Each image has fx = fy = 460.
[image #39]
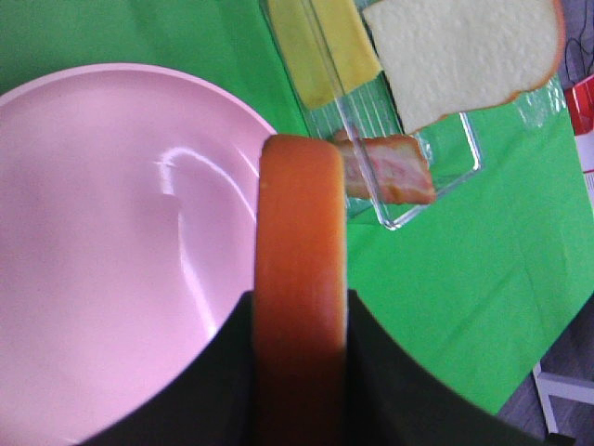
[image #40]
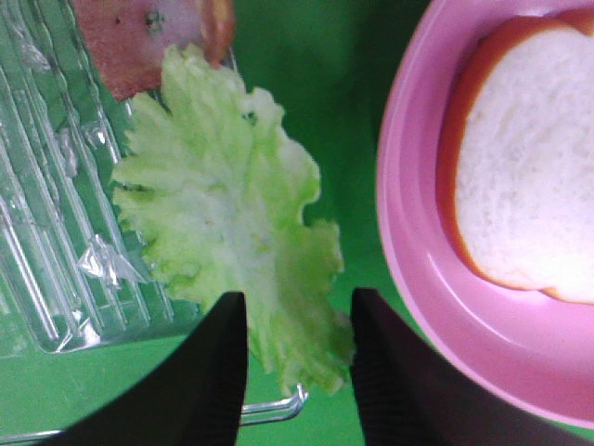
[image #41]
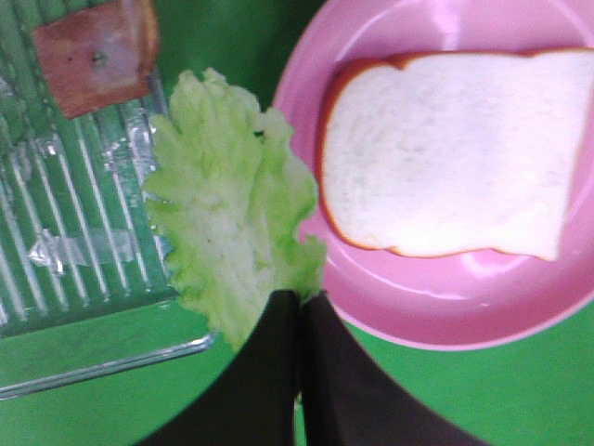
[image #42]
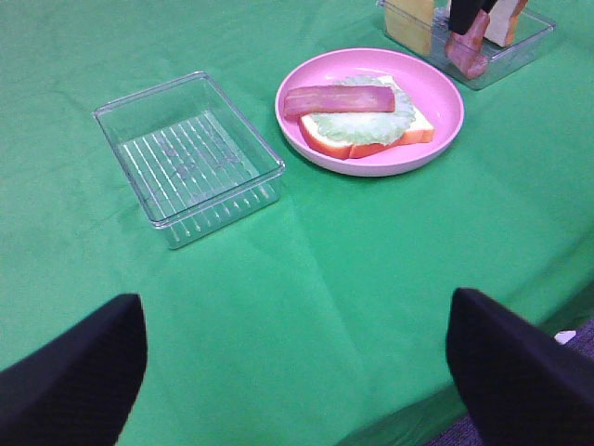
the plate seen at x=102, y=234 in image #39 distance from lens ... 24 cm
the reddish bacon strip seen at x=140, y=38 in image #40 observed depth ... 16 cm
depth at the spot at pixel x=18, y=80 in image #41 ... 21 cm
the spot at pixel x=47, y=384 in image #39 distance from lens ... 21 cm
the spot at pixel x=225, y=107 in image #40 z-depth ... 13 cm
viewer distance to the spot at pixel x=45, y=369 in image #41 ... 26 cm
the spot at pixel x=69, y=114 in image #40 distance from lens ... 17 cm
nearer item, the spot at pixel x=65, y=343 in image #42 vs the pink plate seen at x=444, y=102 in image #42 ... The spot at pixel x=65, y=343 in image #42
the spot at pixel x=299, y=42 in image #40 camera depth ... 16 cm
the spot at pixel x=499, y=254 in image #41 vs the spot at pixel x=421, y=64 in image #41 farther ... The spot at pixel x=499, y=254 in image #41
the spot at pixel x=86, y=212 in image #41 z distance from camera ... 23 cm
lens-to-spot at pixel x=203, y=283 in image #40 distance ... 18 cm
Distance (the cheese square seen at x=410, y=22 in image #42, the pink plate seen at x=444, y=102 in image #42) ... 14 cm
